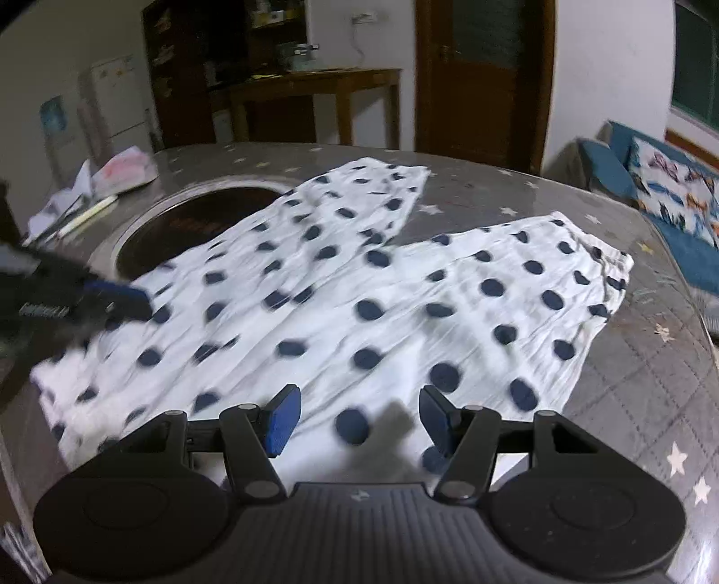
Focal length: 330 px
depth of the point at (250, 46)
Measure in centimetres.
199.9 centimetres
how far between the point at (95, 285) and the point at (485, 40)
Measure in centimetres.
244.7 centimetres
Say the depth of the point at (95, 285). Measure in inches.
8.3 inches
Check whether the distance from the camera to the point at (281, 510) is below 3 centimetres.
no
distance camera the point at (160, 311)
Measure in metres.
0.240 metres
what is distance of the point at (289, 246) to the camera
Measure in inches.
12.0 inches
